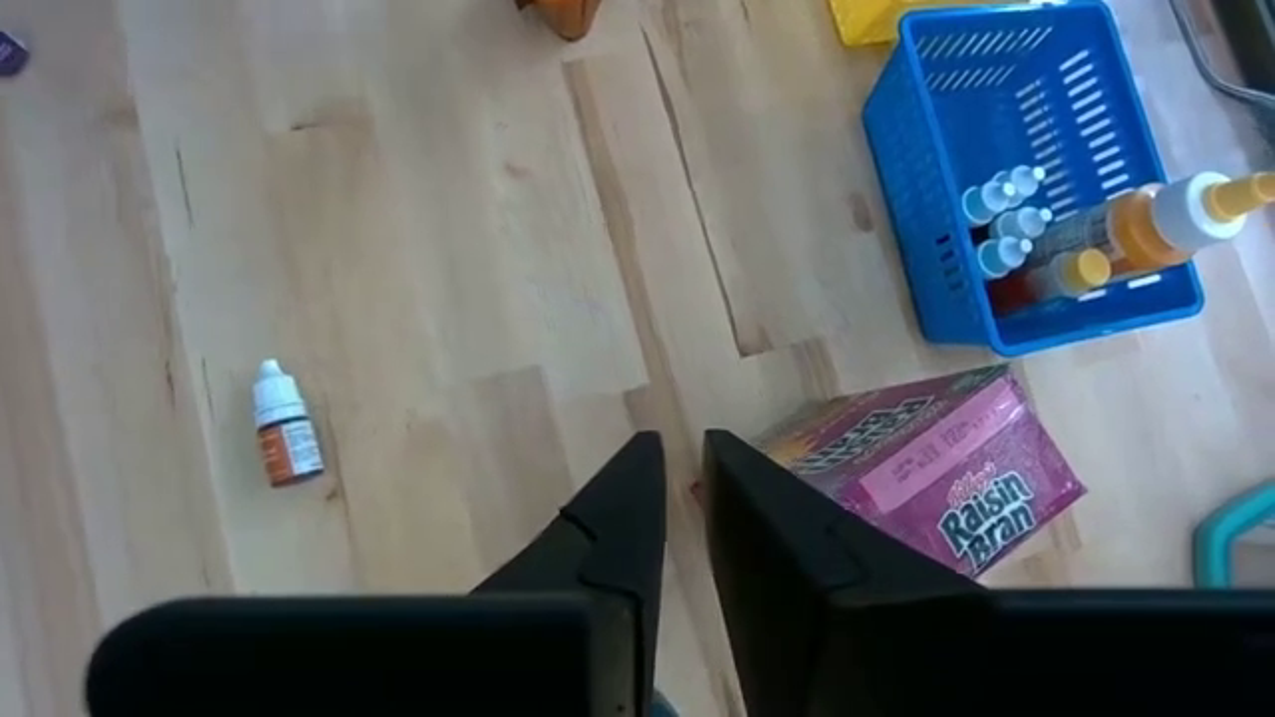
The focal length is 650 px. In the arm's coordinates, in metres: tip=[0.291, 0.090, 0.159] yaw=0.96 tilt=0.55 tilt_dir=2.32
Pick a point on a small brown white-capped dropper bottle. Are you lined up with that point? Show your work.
Small brown white-capped dropper bottle: at (285, 427)
Going straight down, the gripper lands at: (606, 470)
Gap right in the image ≈ -0.121 m
Gap up in the image ≈ 0.014 m
Image right, in the arm's axes = (cos(yaw), sin(yaw)) = (cos(0.96), sin(0.96)) = (0.574, 0.819)
Image up, in the arm's axes = (-sin(yaw), cos(yaw)) = (-0.819, 0.574)
Move = gap right × image right + gap up × image up = -0.121 × (0.574, 0.819) + 0.014 × (-0.819, 0.574) = (-0.081, -0.091) m
Goal = tip + move = (0.291, 0.090) + (-0.081, -0.091) = (0.210, -0.001) m
Distance to move = √((-0.081)² + (-0.091)²) = 0.122 m
Lined up (within 0.02 m)? 0.122 ≥ 0.02, so no
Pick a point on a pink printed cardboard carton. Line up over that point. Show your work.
Pink printed cardboard carton: at (935, 469)
Going straight down, the gripper lands at: (606, 470)
Gap right in the image ≈ 0.076 m
Gap up in the image ≈ 0.000 m
Image right, in the arm's axes = (cos(yaw), sin(yaw)) = (cos(0.96), sin(0.96)) = (0.574, 0.819)
Image up, in the arm's axes = (-sin(yaw), cos(yaw)) = (-0.819, 0.574)
Move = gap right × image right + gap up × image up = 0.076 × (0.574, 0.819) + 0.000 × (-0.819, 0.574) = (0.044, 0.062) m
Goal = tip + move = (0.291, 0.090) + (0.044, 0.062) = (0.335, 0.152) m
Distance to move = √(0.044² + 0.062²) = 0.076 m
Lined up before the move (within 0.02 m)? 0.076 ≥ 0.02, so no
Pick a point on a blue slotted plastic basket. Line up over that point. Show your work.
Blue slotted plastic basket: at (935, 180)
Going straight down, the gripper lands at: (606, 470)
Gap right in the image ≈ 0.136 m
Gap up in the image ≈ 0.122 m
Image right, in the arm's axes = (cos(yaw), sin(yaw)) = (cos(0.96), sin(0.96)) = (0.574, 0.819)
Image up, in the arm's axes = (-sin(yaw), cos(yaw)) = (-0.819, 0.574)
Move = gap right × image right + gap up × image up = 0.136 × (0.574, 0.819) + 0.122 × (-0.819, 0.574) = (-0.022, 0.181) m
Goal = tip + move = (0.291, 0.090) + (-0.022, 0.181) = (0.269, 0.271) m
Distance to move = √((-0.022)² + 0.181²) = 0.182 m
Lined up before the move (within 0.02 m)? 0.182 ≥ 0.02, so no
